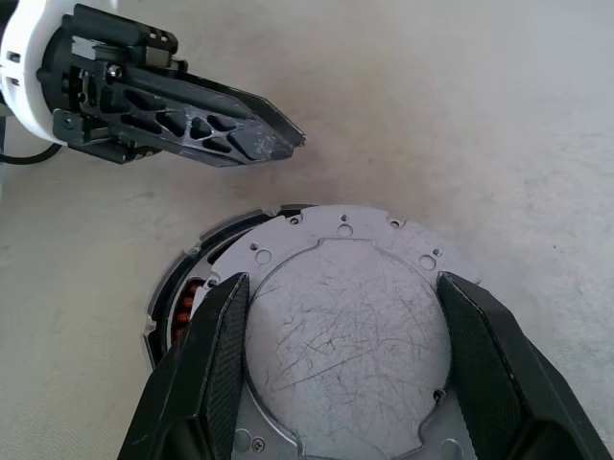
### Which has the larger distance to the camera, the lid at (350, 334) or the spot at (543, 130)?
the spot at (543, 130)

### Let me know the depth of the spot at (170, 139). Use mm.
139 millimeters

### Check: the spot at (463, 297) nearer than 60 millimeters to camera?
nope

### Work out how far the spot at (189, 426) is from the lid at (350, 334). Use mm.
45 millimeters

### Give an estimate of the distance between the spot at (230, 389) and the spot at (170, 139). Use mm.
95 millimeters

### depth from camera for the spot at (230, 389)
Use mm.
81 millimeters

